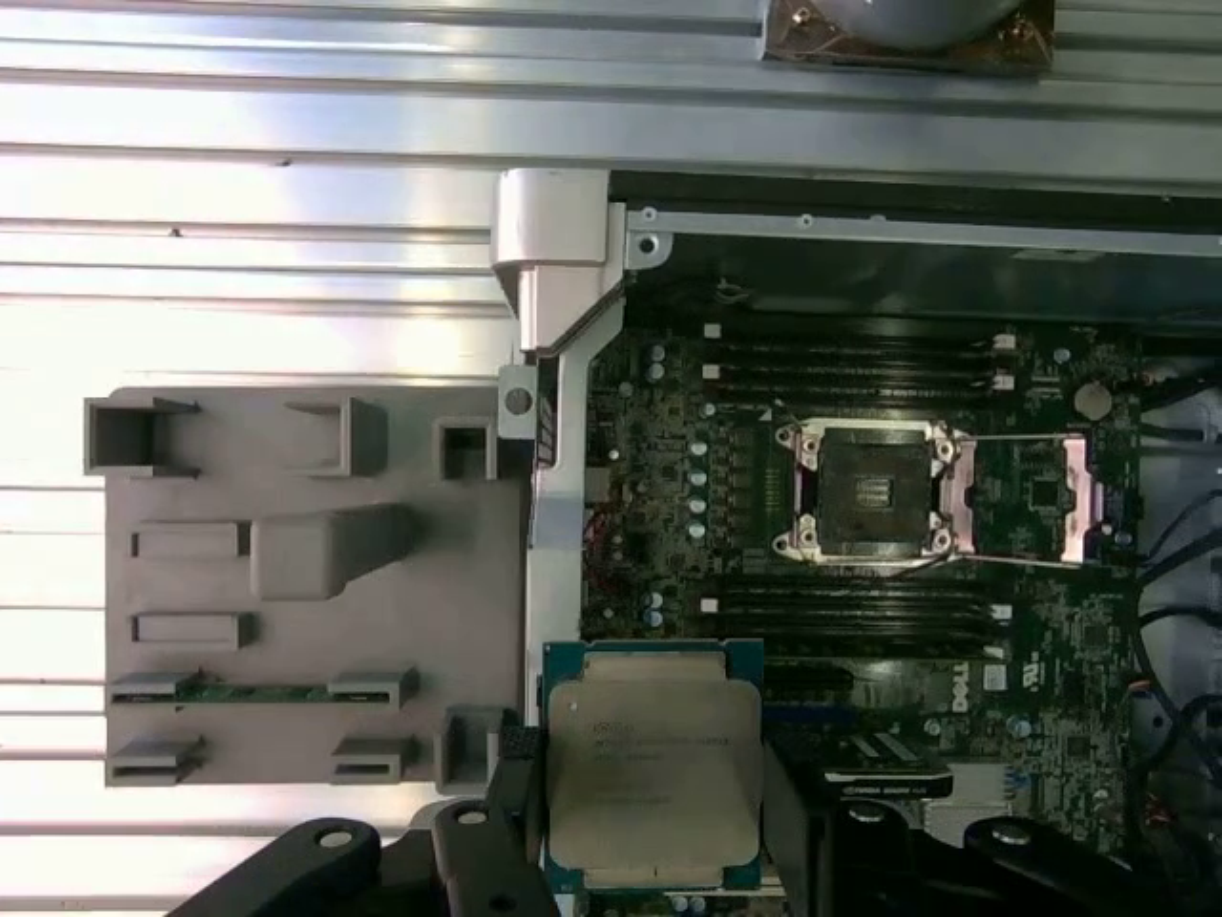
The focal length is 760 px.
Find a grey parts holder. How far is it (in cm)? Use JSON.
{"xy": [316, 568], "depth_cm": 25.8}
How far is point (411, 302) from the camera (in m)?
0.404
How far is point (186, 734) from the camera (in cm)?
39.1
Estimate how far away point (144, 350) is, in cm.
39.9
